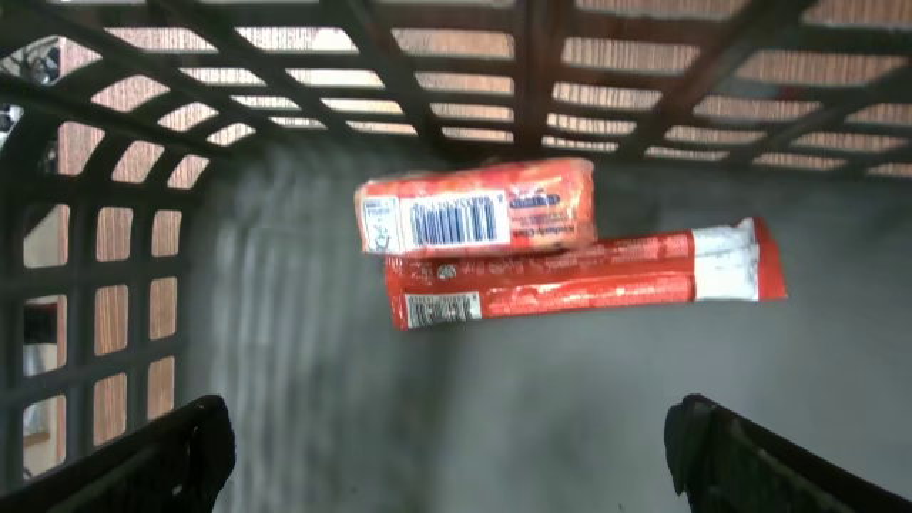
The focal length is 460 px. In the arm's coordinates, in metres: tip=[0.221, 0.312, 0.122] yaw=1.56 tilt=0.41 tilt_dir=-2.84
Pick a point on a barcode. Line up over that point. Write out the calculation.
Barcode: pixel (435, 308)
Going straight down, the gripper lands at: (486, 321)
Error right in the image ≈ -0.022 m
Error up in the image ≈ 0.006 m
Image right, in the arm's axes = (cos(yaw), sin(yaw)) = (cos(1.56), sin(1.56)) = (0.011, 1.000)
Image up, in the arm's axes = (-sin(yaw), cos(yaw)) = (-1.000, 0.011)
Move = error right · image right + error up · image up = -0.022 · (0.011, 1.000) + 0.006 · (-1.000, 0.011) = (-0.006, -0.022) m
Target = tip + move = (0.221, 0.312) + (-0.006, -0.022) = (0.215, 0.290) m
Distance to move = √((-0.006)² + (-0.022)²) = 0.023 m
Lined up already (within 0.02 m)? 0.023 ≥ 0.02, so no
